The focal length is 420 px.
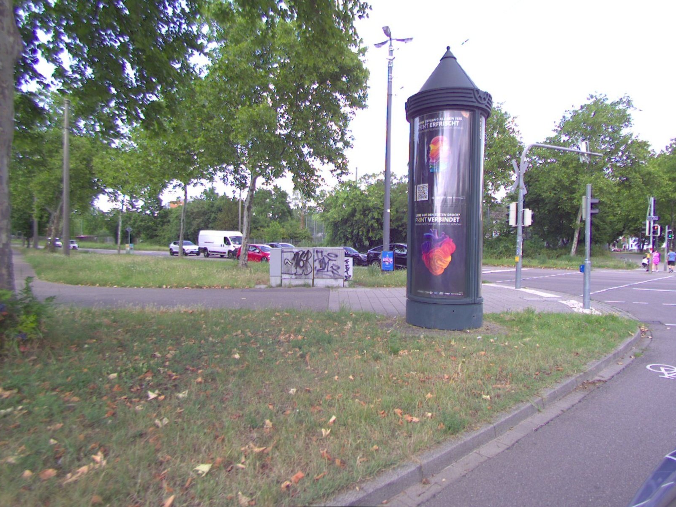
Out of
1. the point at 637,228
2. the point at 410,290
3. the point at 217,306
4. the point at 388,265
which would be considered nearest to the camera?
the point at 410,290

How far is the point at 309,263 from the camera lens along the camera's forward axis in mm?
15443

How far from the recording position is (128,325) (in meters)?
7.14

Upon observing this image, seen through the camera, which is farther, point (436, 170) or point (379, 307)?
point (379, 307)

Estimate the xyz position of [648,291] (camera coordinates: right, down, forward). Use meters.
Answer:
(10.64, 1.26, 14.28)

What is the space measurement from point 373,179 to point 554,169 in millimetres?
20894

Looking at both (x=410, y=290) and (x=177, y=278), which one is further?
(x=177, y=278)

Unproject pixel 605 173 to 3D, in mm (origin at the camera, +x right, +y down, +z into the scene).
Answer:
(23440, -6774, 36491)

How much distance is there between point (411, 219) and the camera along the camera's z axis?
840 centimetres

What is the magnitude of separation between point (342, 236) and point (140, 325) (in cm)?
4289

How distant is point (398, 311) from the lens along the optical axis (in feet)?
34.7

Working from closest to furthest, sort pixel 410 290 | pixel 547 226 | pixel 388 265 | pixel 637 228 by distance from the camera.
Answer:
pixel 410 290 → pixel 388 265 → pixel 547 226 → pixel 637 228

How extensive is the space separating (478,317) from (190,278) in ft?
35.3

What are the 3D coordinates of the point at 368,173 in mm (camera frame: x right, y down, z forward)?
(3616, -9161, 50021)

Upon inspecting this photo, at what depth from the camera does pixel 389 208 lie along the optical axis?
19726 mm

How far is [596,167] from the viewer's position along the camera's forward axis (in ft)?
118

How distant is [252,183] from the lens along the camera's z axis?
21.5 meters

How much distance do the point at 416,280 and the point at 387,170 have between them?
12283mm

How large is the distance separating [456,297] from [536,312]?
263cm

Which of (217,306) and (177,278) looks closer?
(217,306)

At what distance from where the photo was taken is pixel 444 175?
7.84 metres

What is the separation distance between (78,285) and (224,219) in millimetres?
58363

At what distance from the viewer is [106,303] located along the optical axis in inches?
425
